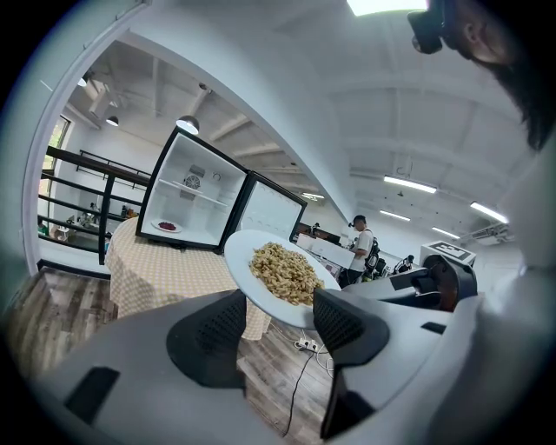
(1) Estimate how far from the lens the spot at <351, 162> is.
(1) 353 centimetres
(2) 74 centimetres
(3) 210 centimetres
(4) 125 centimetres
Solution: 1
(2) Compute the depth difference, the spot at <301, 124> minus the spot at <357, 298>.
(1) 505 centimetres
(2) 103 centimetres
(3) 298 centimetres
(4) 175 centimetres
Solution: 4
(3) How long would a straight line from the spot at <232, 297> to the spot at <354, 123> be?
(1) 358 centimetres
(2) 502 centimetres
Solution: 1
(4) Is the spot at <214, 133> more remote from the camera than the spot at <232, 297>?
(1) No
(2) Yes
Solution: 2
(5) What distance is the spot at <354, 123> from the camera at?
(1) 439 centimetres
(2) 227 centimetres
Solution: 2
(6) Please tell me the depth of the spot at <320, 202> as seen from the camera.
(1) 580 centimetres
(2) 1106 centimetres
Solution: 1
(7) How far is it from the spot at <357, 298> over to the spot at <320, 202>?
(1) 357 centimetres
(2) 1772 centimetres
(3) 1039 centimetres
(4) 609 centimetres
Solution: 4
